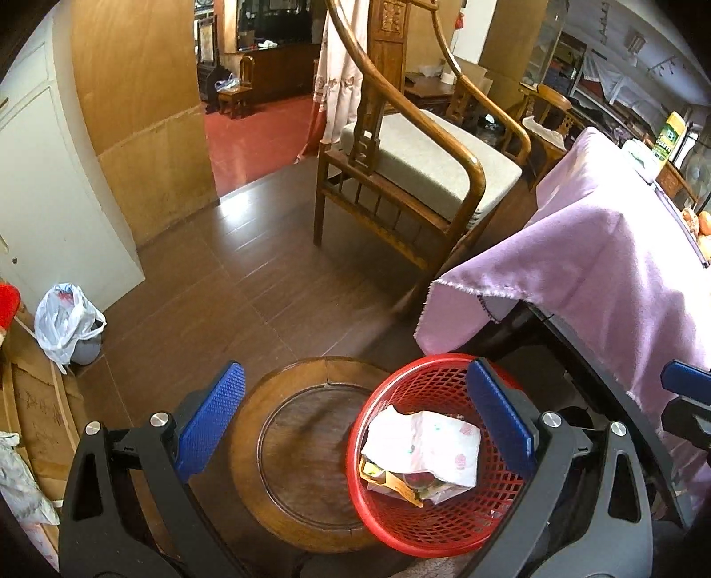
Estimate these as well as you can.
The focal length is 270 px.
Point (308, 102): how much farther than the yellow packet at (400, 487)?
I'd say 222cm.
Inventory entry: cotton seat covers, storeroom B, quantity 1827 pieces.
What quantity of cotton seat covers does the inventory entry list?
The entry lists 1827 pieces.
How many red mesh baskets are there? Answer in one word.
One
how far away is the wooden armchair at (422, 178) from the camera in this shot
Looks like 60cm.
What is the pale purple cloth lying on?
On the table.
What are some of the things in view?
There is a wooden chair, a round wooden stool, a red basket, a table with a cloth over it and a white plastic bag.
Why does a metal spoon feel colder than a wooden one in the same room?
Metal conducts heat away from your hand faster than wood does.
